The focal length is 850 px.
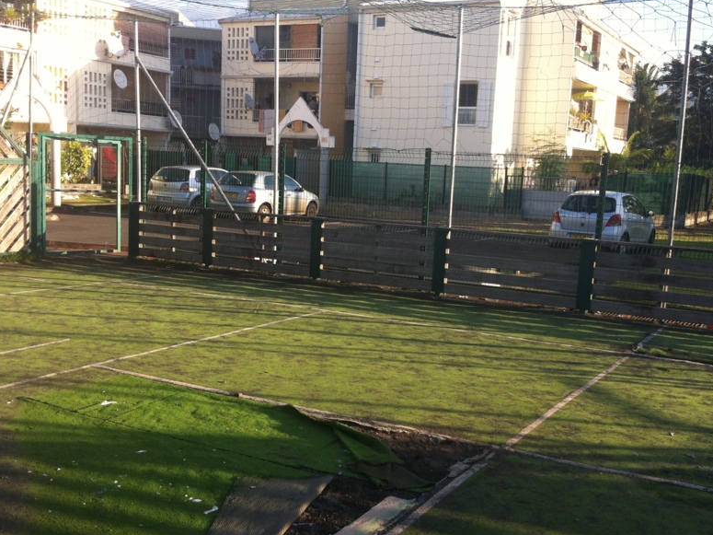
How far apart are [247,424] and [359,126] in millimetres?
31500

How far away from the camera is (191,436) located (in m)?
5.84

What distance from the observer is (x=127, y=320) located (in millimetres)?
10121

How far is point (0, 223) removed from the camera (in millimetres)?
15037

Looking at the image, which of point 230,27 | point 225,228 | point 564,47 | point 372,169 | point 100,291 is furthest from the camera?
point 230,27

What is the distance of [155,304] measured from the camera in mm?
11391

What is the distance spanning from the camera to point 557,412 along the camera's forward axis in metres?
7.00

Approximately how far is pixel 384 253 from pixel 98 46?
29.4m

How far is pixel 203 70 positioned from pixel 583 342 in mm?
41794

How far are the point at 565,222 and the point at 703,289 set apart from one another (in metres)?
4.27

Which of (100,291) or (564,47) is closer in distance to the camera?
(100,291)

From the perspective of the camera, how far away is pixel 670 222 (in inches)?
506

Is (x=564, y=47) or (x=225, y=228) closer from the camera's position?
(x=225, y=228)

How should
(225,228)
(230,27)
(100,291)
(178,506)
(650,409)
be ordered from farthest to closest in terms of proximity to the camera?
1. (230,27)
2. (225,228)
3. (100,291)
4. (650,409)
5. (178,506)

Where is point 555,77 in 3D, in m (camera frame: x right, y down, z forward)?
(8.50, -8.10, 36.36)

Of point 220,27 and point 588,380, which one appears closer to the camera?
point 588,380

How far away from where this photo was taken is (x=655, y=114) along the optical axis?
63117 millimetres

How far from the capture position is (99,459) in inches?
210

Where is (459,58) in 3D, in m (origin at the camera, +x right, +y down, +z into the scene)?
(2.34, -4.74, 19.40)

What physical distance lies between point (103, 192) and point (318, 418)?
1211cm

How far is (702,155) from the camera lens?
37.9m

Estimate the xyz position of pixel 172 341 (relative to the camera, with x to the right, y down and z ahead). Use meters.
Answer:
(-1.95, 0.78, 9.06)

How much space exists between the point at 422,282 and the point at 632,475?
752 centimetres
